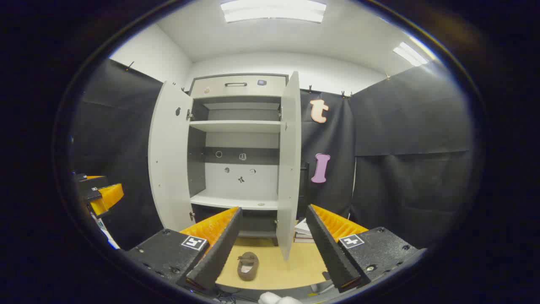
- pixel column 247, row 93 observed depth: 59.4 centimetres
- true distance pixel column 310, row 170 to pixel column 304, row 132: 39.3 centimetres
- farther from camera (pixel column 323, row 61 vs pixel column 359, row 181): pixel column 323, row 61
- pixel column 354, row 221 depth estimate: 100.4 centimetres
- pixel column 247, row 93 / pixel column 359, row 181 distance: 121.2 centimetres
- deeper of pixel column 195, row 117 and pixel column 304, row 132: pixel column 304, row 132
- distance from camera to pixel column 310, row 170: 115.3 centimetres
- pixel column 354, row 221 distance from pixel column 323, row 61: 225.5 centimetres
